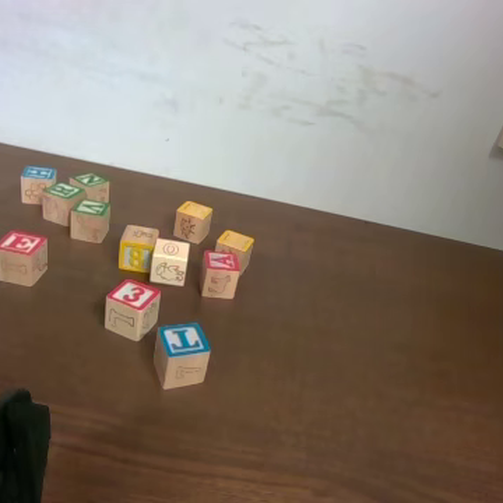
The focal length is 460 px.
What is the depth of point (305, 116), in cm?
57.2
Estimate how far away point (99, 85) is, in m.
0.557
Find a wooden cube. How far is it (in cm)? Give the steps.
Position in the image: (20, 250)
Opposite edges: (20, 231), (20, 284)
Size in the image = 284 - 231 = 53 px
Actual size ~ 4.3 cm
Depth = focal length * actual size / size in the image = 460 * 4.3 / 53 = 37.3 cm
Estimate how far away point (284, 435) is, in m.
0.298
